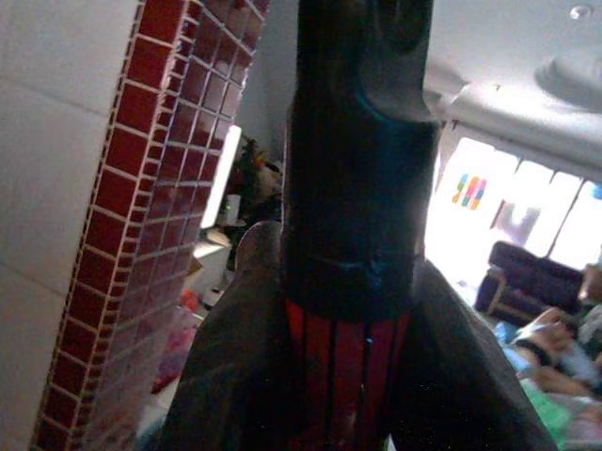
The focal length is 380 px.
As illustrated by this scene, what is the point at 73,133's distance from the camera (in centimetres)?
44.4

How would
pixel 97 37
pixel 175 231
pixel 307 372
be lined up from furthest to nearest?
pixel 175 231 > pixel 97 37 > pixel 307 372

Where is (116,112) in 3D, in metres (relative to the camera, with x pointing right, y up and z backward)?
(-0.204, 0.126, -0.421)

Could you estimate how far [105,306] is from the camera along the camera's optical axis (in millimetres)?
456

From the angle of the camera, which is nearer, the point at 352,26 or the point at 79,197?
the point at 352,26

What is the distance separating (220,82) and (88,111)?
0.154 metres

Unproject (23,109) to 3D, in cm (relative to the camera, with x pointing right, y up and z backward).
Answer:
(-33.7, 14.3, -46.5)

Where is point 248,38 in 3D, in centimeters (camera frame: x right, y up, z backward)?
(-7.0, 24.6, -49.8)

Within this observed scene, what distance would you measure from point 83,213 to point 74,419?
267 mm

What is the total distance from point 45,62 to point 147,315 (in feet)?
1.107

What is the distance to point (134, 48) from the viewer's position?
0.406 m

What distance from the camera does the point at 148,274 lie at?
493 mm

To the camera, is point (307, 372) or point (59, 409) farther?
point (59, 409)

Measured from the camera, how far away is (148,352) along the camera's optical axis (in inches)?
23.01

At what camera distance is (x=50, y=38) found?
441 millimetres

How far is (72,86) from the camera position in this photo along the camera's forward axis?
1.435ft

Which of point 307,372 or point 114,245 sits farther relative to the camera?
point 114,245

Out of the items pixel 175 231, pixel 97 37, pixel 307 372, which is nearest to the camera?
pixel 307 372

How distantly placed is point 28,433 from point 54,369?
4.90 inches

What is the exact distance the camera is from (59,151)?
1.492 ft

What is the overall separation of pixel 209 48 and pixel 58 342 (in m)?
0.407

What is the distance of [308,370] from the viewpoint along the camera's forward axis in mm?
60

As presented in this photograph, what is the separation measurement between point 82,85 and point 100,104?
3.3 centimetres
